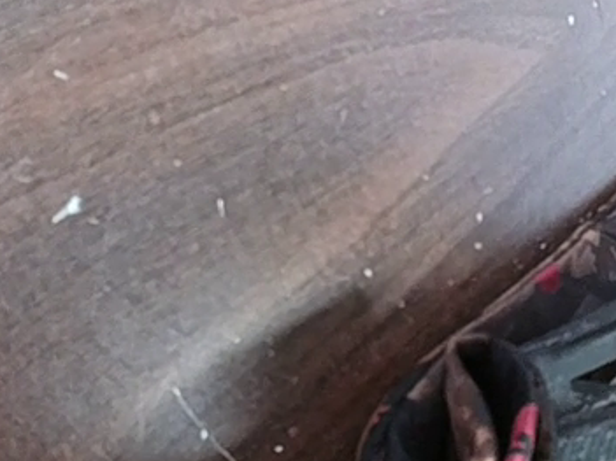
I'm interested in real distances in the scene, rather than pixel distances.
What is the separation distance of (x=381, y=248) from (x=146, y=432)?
6.0cm

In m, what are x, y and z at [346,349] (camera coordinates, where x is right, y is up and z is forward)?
(0.008, -0.024, 0.115)

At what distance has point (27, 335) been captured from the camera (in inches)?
3.42

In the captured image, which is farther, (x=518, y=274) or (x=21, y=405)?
(x=518, y=274)

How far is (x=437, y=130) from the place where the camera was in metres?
0.134

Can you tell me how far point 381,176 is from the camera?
0.409 feet

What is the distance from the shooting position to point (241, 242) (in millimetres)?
107

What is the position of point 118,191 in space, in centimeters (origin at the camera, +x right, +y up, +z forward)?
(-3.2, 0.7, 9.7)

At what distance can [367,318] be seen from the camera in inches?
4.67

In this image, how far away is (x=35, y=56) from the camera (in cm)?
9.2

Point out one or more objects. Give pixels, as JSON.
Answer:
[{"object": "tie", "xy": [464, 446]}]

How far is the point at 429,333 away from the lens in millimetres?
126

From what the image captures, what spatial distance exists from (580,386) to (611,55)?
122 millimetres

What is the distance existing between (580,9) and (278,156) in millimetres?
129

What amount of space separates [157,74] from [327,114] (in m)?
0.036

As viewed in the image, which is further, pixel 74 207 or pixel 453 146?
pixel 453 146

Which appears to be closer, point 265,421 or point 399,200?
point 265,421

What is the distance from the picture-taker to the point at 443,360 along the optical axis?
10.2cm
